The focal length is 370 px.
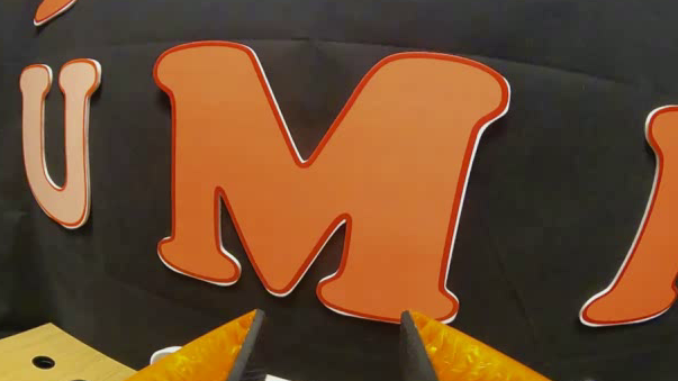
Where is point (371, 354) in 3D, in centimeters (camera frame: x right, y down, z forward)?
(3.8, 21.3, 37.1)

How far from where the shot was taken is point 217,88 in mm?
319

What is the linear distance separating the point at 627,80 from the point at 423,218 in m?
0.252

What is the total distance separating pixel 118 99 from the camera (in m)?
0.360

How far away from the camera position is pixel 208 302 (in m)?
0.402

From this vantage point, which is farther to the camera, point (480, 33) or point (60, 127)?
point (60, 127)

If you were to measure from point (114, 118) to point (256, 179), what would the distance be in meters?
0.217

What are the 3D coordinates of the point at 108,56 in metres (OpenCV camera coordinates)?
(-0.291, -0.185, 0.355)

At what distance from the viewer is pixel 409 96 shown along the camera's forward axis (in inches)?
11.24

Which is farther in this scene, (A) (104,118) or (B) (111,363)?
(B) (111,363)

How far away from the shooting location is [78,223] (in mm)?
440

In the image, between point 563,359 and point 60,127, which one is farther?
point 60,127

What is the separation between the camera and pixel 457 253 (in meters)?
0.316

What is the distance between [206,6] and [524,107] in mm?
334

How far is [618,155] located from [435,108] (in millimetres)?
189

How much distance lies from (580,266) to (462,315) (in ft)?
0.441

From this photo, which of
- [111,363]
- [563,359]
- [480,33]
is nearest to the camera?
[480,33]

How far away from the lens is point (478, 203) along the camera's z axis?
0.989 ft

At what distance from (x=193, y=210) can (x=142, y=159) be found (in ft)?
0.318

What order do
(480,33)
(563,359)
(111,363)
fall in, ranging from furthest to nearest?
(111,363) > (563,359) > (480,33)

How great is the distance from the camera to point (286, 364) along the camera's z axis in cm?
40.7

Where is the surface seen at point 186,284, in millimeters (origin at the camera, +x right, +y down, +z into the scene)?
(-187, 135, 403)

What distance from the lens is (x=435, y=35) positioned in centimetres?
27.6
